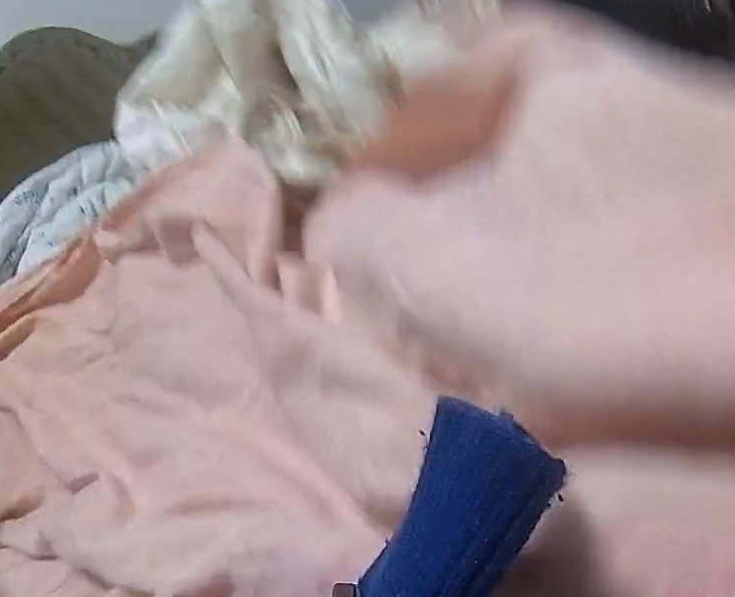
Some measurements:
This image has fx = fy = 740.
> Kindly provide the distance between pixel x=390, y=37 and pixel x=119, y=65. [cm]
141.2
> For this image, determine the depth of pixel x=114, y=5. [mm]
1768
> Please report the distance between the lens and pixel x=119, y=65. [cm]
173.4
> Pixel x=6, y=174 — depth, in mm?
1488
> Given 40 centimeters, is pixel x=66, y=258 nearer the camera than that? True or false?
false
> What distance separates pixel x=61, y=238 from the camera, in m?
0.653
